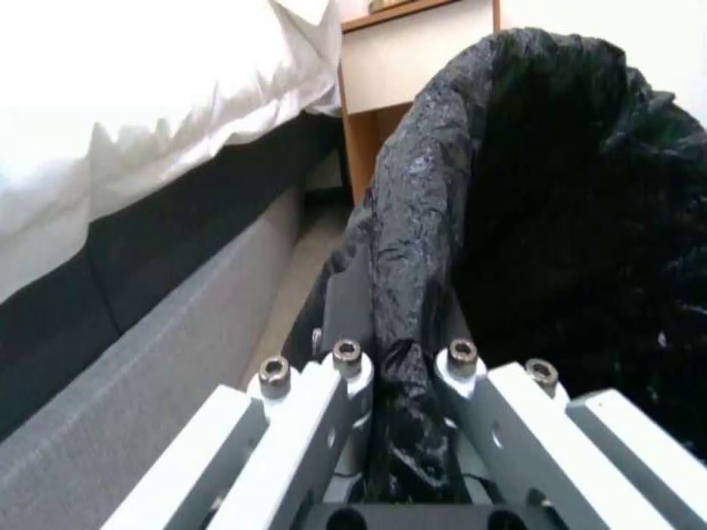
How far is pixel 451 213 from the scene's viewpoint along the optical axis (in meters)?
0.112

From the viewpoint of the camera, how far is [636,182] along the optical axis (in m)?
0.183

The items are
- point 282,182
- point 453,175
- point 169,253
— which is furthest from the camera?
point 282,182

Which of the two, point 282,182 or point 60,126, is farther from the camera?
point 282,182

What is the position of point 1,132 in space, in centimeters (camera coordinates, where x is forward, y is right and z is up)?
(26.9, -26.7, 7.5)

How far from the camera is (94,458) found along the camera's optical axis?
0.363 meters

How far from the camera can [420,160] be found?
0.380 feet

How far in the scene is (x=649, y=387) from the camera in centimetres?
19.9

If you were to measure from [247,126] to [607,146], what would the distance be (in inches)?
20.50

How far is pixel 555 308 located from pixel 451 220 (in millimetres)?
137

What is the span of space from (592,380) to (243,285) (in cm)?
55.9

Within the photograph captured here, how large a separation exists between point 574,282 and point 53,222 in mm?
414

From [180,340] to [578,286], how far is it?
45.7 cm

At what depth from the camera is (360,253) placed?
12.0cm

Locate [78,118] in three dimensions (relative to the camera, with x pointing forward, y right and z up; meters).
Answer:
(0.319, -0.249, 0.099)

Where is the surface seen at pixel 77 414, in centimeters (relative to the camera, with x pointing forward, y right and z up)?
(35.0, -27.4, -11.0)

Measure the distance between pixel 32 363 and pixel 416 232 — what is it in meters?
0.403

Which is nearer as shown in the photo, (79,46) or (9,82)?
(9,82)

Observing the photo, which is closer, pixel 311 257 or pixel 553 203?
pixel 553 203

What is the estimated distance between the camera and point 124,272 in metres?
0.424

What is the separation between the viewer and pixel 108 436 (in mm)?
376

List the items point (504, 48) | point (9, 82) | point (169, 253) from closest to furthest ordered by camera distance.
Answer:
point (504, 48)
point (9, 82)
point (169, 253)

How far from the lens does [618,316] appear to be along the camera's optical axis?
0.670 ft
